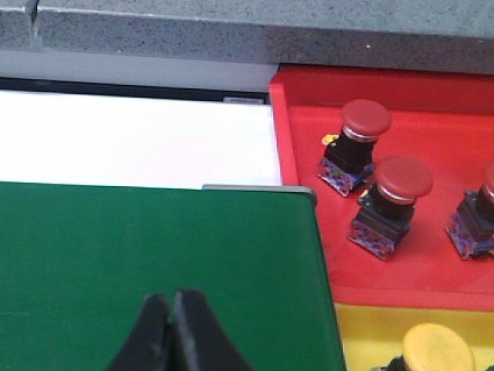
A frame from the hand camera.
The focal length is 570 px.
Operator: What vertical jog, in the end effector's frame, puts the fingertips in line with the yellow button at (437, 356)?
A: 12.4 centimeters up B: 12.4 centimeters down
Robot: B
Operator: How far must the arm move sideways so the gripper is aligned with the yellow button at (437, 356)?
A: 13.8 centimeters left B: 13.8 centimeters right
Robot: B
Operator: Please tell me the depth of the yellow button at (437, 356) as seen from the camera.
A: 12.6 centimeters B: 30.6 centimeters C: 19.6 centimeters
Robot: B
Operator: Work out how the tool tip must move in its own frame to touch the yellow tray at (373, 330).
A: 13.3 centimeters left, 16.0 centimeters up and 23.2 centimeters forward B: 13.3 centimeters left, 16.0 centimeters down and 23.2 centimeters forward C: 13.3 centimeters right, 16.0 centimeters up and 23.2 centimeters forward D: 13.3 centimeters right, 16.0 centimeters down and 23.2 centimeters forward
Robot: D
